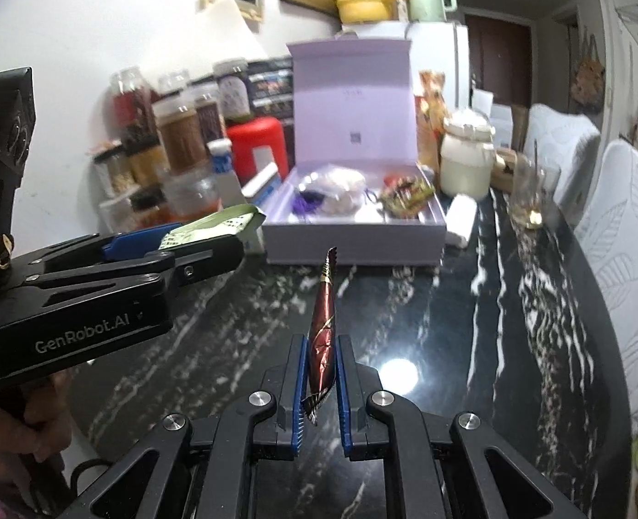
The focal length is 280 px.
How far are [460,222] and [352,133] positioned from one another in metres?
0.243

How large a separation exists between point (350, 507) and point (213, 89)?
1.594ft

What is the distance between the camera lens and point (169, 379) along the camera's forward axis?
228 mm

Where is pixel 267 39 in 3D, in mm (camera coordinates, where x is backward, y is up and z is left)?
(-642, 652, 152)

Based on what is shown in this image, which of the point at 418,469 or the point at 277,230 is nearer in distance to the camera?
the point at 418,469

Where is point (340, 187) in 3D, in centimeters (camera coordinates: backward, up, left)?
(-38.4, 10.1, -2.9)

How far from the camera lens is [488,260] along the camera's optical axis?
321 millimetres

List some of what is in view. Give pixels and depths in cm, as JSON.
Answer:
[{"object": "box", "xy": [354, 234], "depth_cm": 31.8}, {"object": "red wrapper", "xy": [323, 327], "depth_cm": 11.7}]

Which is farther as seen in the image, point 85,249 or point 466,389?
point 466,389

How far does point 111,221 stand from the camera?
36.4 centimetres

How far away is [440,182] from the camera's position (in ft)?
1.553

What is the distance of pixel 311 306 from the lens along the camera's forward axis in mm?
294

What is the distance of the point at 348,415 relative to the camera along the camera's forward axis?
7.2 cm

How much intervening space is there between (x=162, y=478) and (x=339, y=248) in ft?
0.992

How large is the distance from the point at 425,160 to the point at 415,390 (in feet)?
1.353

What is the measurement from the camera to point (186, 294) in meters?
0.327

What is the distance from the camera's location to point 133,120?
0.351 meters

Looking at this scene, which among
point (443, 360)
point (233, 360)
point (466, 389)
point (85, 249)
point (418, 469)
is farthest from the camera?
point (233, 360)
